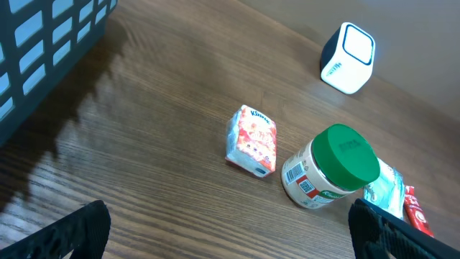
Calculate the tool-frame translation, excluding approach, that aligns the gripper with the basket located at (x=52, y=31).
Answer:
126 millimetres to the left, 63 millimetres up
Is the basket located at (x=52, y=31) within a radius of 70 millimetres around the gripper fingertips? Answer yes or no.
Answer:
No
